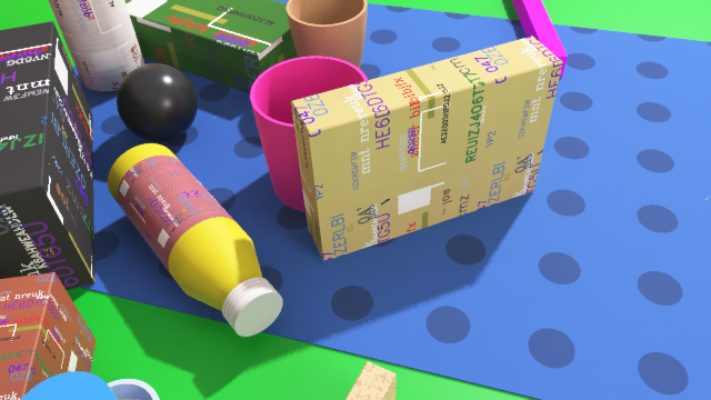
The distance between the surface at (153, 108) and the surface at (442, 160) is 0.21 m.
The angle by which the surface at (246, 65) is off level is 90 deg.
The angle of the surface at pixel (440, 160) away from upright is 0 deg.
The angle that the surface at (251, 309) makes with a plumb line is 1 deg.
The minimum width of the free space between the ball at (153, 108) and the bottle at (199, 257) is 0.03 m.
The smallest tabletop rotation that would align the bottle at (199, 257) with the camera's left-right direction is 52 deg.
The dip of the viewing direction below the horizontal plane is 46 deg.
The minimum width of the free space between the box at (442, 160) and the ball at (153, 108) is 0.12 m.
